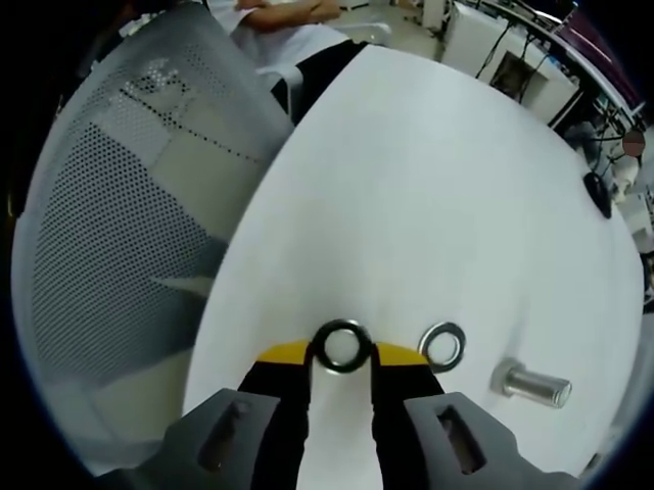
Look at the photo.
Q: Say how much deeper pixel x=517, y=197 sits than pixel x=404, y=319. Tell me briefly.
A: Just about 20mm.
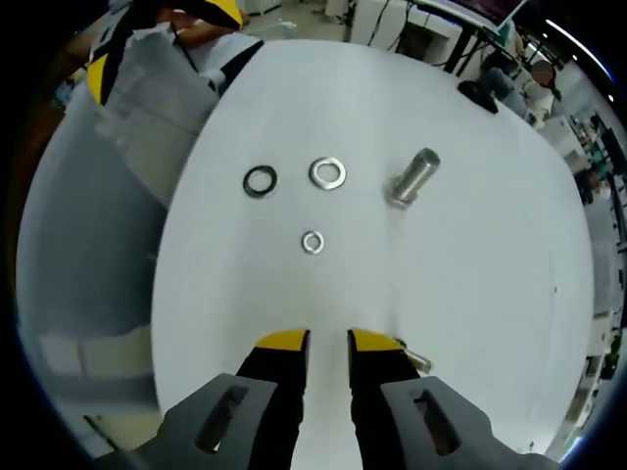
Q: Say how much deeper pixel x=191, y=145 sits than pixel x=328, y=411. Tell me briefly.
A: Just about 86mm.
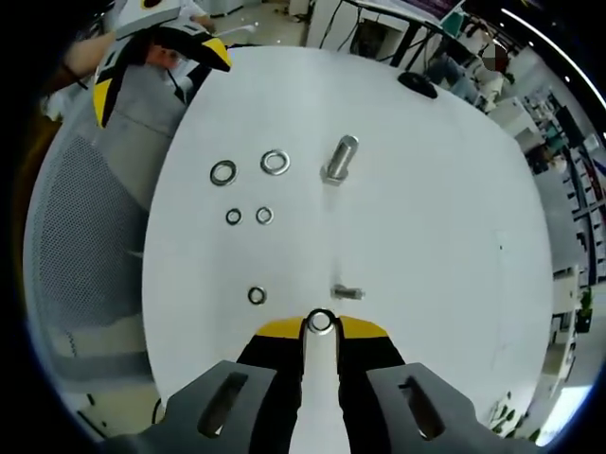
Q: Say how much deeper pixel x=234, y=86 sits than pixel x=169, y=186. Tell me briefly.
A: Just about 60mm.
